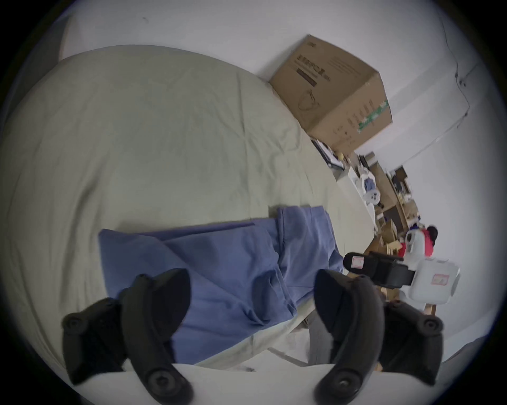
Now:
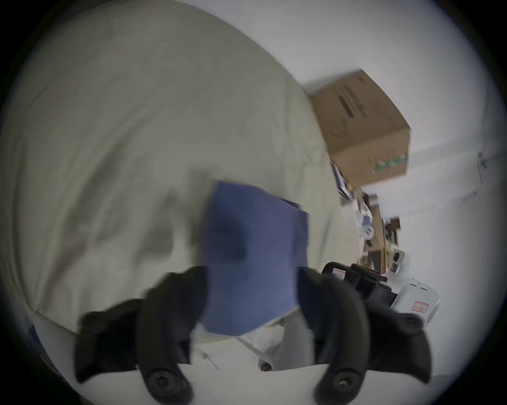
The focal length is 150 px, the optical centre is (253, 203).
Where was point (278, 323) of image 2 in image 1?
[302, 325]
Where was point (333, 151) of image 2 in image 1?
[310, 127]
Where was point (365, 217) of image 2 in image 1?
[367, 180]
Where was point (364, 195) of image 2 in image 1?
[359, 158]
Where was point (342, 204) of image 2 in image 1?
[337, 178]
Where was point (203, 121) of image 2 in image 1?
[137, 166]
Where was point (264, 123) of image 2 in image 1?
[210, 132]
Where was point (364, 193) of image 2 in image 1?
[359, 156]
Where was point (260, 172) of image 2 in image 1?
[215, 190]
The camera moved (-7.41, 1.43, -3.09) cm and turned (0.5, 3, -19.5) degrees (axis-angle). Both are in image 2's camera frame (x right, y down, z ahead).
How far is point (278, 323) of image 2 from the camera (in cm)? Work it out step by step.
In image 1: (302, 325)
Lens distortion: too large to triangulate
Estimated depth ~ 34.7 cm
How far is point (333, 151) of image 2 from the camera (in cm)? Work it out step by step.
In image 1: (310, 127)
Lens distortion: too large to triangulate
Estimated depth ~ 70.2 cm
